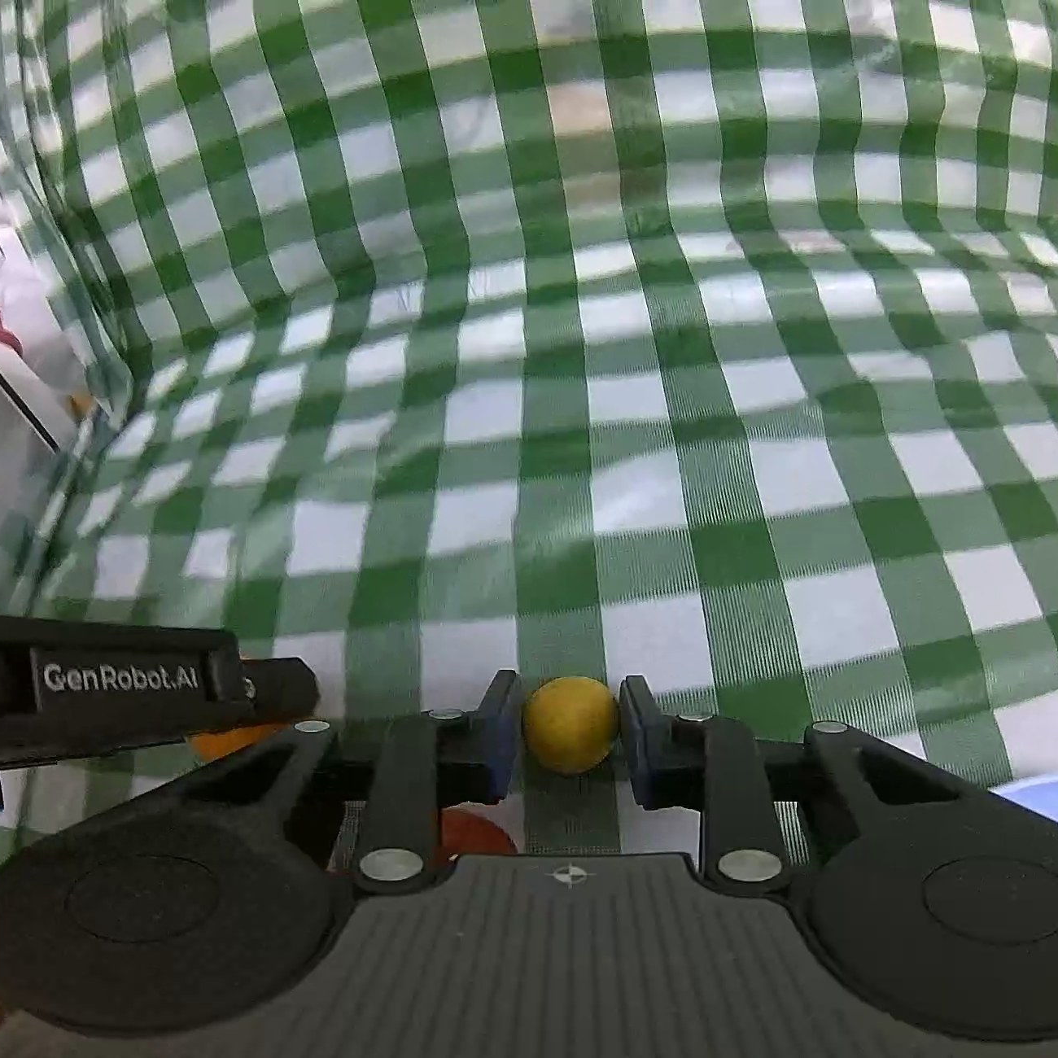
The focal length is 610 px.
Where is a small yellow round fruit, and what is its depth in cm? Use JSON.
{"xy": [570, 718], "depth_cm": 13.0}
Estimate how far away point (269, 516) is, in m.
0.240
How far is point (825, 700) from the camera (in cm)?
16.8
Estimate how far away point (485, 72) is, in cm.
26.0
